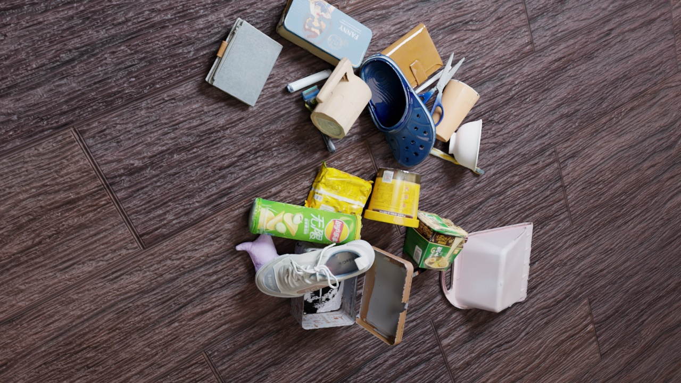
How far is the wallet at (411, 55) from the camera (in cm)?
104.7
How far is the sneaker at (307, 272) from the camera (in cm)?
92.3
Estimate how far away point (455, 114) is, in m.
1.05
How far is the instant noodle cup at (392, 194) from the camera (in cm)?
105.2
